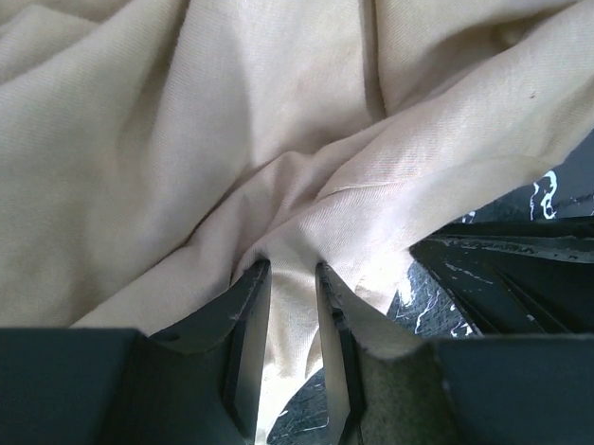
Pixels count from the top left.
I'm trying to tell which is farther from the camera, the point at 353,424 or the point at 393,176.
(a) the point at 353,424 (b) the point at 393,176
(b)
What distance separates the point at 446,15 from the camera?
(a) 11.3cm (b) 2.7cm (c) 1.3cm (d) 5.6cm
(a)
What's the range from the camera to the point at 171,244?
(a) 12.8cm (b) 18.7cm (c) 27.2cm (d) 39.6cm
(a)
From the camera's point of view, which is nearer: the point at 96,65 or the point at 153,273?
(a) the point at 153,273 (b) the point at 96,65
(b)
